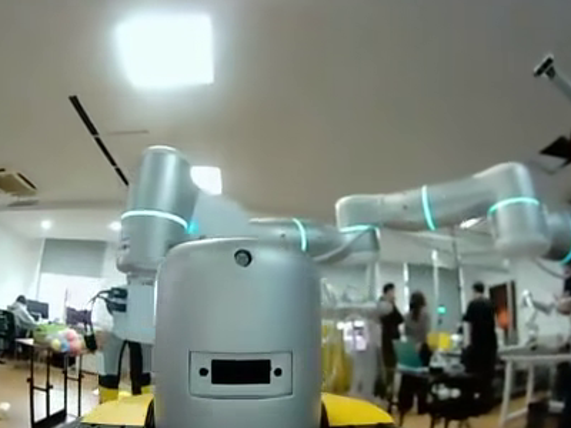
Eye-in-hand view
- How far does the camera sit from point (x=0, y=243)? Use cm. Roughly is fine.
- The depth is 340 centimeters.
- Range to point (x=237, y=174)? Use cm. Roughly is fine.
- Around 330 centimeters.
- If you stretched a string from point (x=454, y=64) straight to point (x=39, y=181), how long would it be? Use cm. Roughly is fine.
- It comes to 454 centimeters.
- Say whether point (x=454, y=64) is located less than 300 centimeters from the camera that shot this.
- yes
